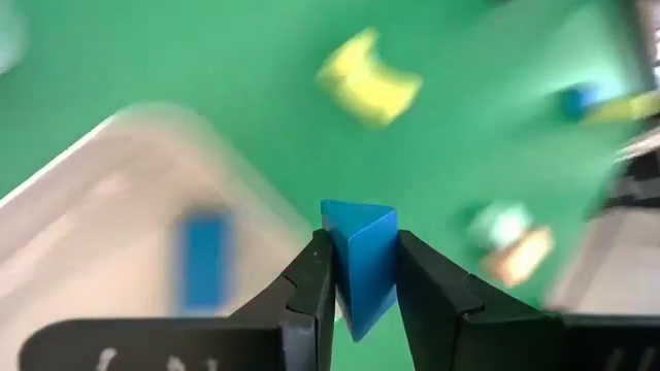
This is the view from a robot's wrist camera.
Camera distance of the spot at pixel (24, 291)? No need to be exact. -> 17 centimetres.
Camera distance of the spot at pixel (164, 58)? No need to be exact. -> 20 centimetres.
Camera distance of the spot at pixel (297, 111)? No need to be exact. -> 25 centimetres.
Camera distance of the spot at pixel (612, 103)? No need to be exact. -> 41 centimetres.
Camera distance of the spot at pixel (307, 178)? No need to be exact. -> 25 centimetres.
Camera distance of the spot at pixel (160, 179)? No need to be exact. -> 20 centimetres.
